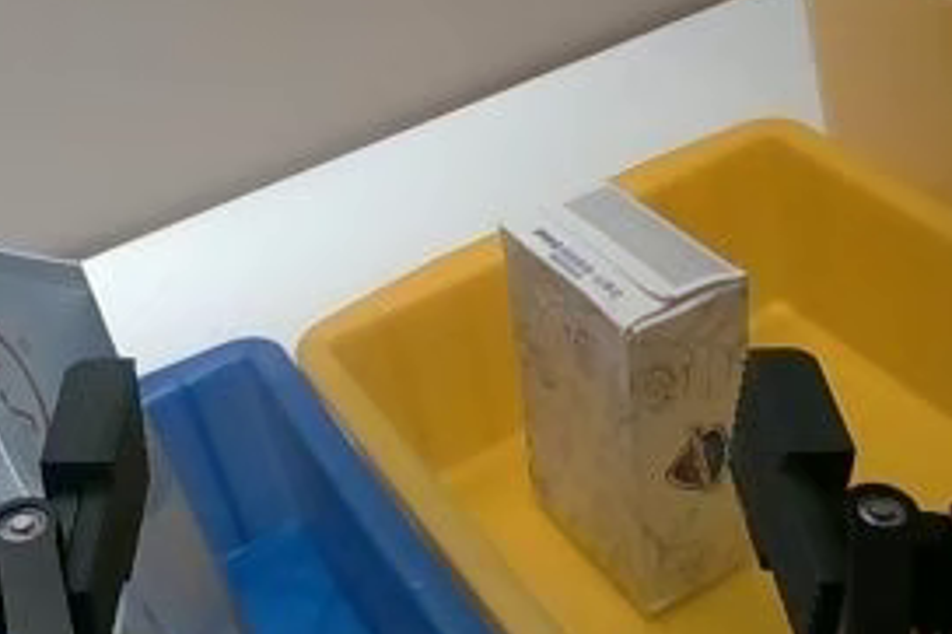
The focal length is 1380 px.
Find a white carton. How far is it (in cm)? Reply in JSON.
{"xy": [624, 309], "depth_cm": 32.5}
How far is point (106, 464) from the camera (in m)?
0.166
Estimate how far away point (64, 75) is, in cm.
55.3
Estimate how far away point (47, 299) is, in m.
0.256
